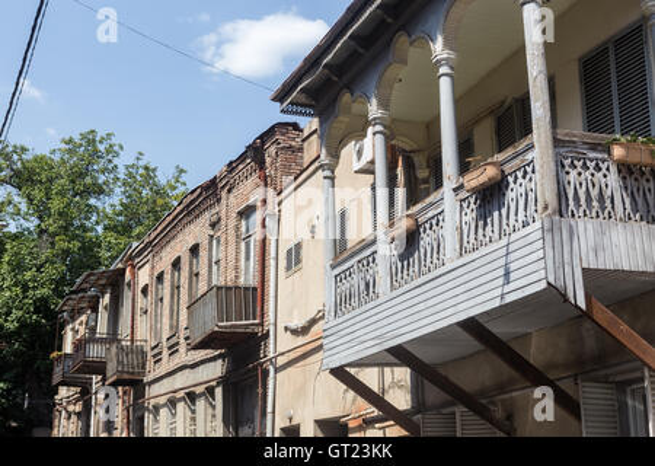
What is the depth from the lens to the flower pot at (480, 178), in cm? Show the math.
Edge pixels: (463, 185), (501, 167)
Real span across the view ≈ 39.4 cm
Span in pixels = √((501 - 463)² + (185 - 167)²) = 42 px
Focal length ≈ 960 px
Distance = focal length × real span / span in pixels = 960 × 39.4 / 42 = 900.6 cm
